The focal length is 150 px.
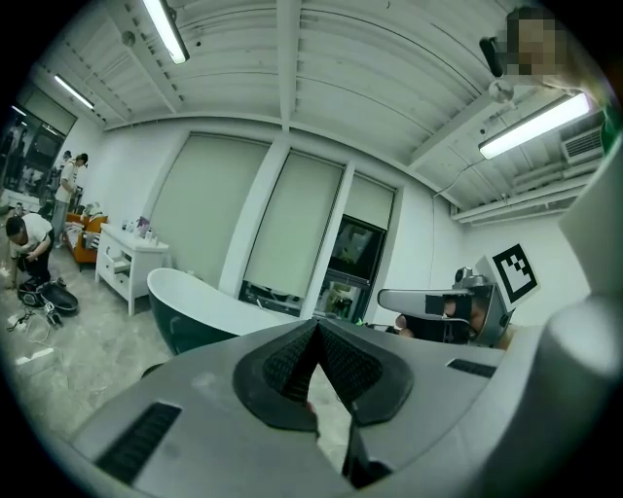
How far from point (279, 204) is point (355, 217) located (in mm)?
990

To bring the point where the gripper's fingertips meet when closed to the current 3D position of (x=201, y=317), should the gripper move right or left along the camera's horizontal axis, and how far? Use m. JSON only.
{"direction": "left", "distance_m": 0.836}

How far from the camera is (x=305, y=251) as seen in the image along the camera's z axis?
176.5cm

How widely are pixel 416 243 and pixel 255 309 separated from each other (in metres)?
2.14

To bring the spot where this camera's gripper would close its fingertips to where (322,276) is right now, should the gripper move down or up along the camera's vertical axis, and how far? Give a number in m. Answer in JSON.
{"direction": "down", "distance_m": 0.264}

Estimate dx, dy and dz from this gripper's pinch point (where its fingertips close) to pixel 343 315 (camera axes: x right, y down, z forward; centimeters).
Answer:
(36.6, 88.2, 180.7)

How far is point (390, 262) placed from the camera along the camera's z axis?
1.72 metres

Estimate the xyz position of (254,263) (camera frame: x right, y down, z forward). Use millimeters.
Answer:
(-727, 179, 1668)

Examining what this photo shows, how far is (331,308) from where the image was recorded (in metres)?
1.89

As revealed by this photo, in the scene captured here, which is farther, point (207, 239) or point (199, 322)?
point (207, 239)

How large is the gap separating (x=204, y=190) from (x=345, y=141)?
191.2 cm

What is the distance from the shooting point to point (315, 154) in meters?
1.80

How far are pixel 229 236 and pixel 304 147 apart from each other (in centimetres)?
149.6

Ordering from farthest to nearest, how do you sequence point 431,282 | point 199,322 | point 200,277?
point 431,282
point 200,277
point 199,322

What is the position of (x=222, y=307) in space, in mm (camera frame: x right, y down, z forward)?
(-919, 590, 1252)

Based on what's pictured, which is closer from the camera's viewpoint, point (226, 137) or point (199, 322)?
point (199, 322)

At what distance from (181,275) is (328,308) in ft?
5.77

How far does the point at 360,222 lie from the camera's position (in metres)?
1.93

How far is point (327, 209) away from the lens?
6.027 ft

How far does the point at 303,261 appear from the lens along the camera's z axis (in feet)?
5.75

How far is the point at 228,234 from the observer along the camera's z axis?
5.387 feet

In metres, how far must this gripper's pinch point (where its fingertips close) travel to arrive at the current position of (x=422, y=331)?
0.13

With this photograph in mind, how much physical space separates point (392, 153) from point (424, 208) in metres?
0.93

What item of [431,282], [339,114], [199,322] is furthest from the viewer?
[431,282]

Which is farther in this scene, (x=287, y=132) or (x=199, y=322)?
(x=287, y=132)

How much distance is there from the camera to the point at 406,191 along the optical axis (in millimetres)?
1826

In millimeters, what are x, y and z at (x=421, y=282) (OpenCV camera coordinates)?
(1477, 483, 1778)
